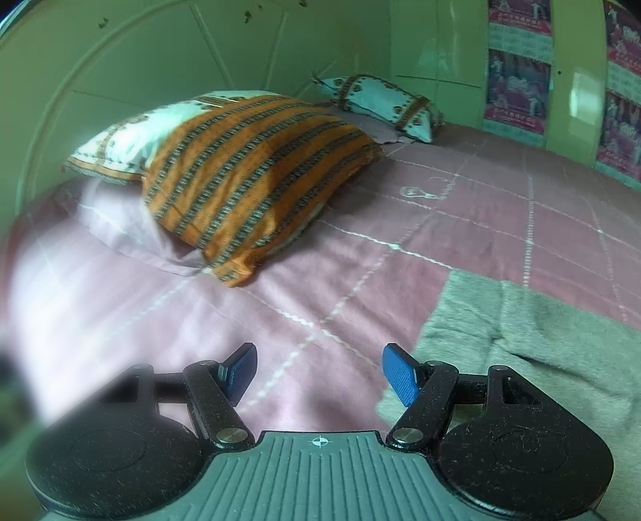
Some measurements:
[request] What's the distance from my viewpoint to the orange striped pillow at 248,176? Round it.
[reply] approximately 30 cm
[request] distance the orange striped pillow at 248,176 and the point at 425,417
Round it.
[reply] approximately 29 cm
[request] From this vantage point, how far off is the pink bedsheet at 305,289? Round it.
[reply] approximately 27 cm
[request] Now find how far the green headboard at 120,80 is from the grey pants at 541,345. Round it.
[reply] approximately 83 cm
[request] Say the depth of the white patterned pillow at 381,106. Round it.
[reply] approximately 72 cm
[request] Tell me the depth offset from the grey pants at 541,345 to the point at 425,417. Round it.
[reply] approximately -8 cm
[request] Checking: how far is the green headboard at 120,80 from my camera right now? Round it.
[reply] approximately 46 cm
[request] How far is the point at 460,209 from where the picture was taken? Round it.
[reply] approximately 40 cm
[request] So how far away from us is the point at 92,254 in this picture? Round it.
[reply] approximately 32 cm
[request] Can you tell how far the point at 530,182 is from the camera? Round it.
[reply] approximately 51 cm
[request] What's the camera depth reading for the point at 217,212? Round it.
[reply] approximately 29 cm
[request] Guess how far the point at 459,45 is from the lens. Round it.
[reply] approximately 122 cm
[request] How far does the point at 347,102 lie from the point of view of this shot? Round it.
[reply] approximately 76 cm
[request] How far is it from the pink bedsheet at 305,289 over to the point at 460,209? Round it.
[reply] approximately 28 cm
